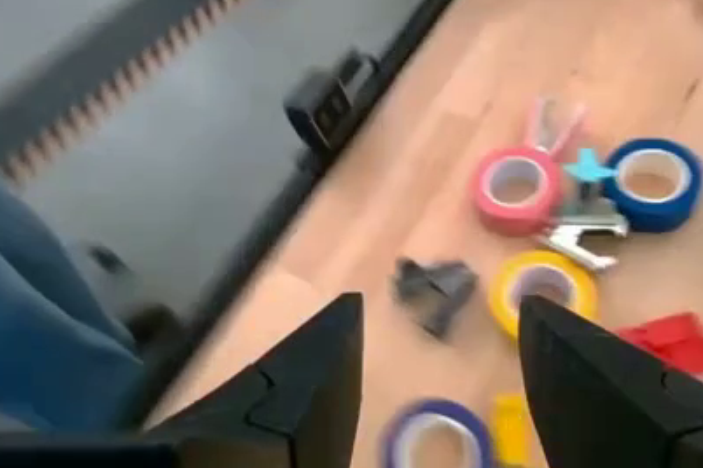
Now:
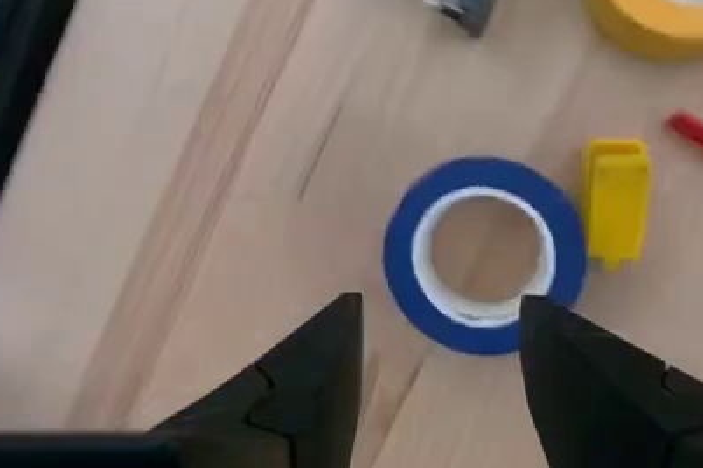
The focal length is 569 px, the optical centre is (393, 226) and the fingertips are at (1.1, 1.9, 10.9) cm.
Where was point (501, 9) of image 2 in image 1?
[455, 331]
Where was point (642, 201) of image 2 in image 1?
[522, 428]
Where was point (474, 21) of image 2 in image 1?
[439, 334]
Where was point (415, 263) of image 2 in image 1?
[400, 460]
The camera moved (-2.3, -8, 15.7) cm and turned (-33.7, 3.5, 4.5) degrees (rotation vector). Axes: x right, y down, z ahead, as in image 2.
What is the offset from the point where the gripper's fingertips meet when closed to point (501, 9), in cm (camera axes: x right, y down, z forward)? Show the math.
In image 1: (455, 331)
Lens distortion: small
Corrected for the turn = (455, 331) rotated by (33.7, -3.5, -4.5) degrees = (417, -22)
Shift in x = 417 - 501 = -84 px
Pixels from centre = 417 - 393 = 24 px
Depth = (focal length × move right - pixels from centre × move ahead) / shift = (569 × (-2.3) - 24 × 15.7) / (-84) = (-1308.7 - 376.8) / (-84) = -1685.5 / (-84) = 20.1 cm
Right of the camera = (x - centre x) × depth / focal length = (501 - 393) × 20.1 / 569 = 3.8 cm
Down from the camera = (y - centre y) × depth / focal length = (9 - 226) × 20.1 / 569 = -7.7 cm
Offset = (right, down, depth) - fingertips = (3.8, -7.7, 20.1) - (1.1, 1.9, 10.9) = (2.7, -9.6, 9.2) cm
Between the fingers? no
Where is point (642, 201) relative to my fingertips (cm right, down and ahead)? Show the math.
In image 1: (522, 428)
Lens distortion: small
Corrected for the turn = (522, 428) rotated by (33.7, -3.5, -4.5) degrees = (484, 73)
Shift in x = 484 - 642 = -158 px
Pixels from centre = 484 - 393 = 91 px
Depth = (focal length × move right - pixels from centre × move ahead) / shift = (569 × (-2.3) - 91 × 15.7) / (-158) = (-1308.7 - 1428.7) / (-158) = -2737.4 / (-158) = 17.3 cm
Right of the camera = (x - centre x) × depth / focal length = (642 - 393) × 17.3 / 569 = 7.6 cm
Down from the camera = (y - centre y) × depth / focal length = (201 - 226) × 17.3 / 569 = -0.8 cm
Offset = (right, down, depth) - fingertips = (7.6, -0.8, 17.3) - (1.1, 1.9, 10.9) = (6.5, -2.7, 6.4) cm
Between the fingers? no
